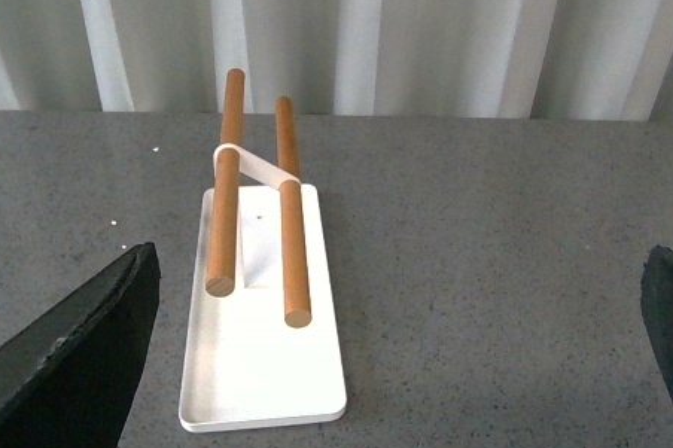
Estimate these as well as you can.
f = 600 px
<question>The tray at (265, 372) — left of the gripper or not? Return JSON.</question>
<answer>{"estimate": true}</answer>
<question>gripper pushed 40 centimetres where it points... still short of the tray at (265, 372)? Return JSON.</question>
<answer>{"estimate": false}</answer>
